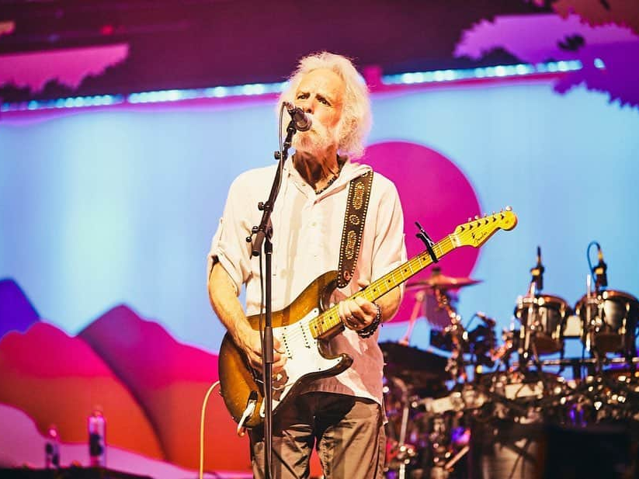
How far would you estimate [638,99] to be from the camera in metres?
7.50

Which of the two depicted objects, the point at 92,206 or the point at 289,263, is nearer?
the point at 289,263

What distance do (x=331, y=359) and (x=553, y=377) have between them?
3410 millimetres

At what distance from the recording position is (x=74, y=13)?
27.7ft

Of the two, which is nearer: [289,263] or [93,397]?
[289,263]

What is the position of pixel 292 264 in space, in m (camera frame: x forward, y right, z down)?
(3.64, -0.12, 0.11)

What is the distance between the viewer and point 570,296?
7.40 m

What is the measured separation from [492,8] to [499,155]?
138 cm

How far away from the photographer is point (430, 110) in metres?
7.81

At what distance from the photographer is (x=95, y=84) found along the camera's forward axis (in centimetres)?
839

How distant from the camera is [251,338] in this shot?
3411 mm

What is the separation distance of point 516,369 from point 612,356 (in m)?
1.34

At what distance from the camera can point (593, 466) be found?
6.76ft

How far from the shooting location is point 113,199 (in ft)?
26.8

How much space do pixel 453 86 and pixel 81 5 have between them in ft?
12.3

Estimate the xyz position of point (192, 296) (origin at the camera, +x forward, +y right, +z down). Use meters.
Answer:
(7.91, -1.18, 0.53)

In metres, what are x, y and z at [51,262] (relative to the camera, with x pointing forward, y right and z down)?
(8.18, -2.57, 0.22)

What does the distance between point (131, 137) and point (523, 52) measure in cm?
377

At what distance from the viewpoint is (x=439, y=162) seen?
7733 mm

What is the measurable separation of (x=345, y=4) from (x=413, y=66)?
0.90 m
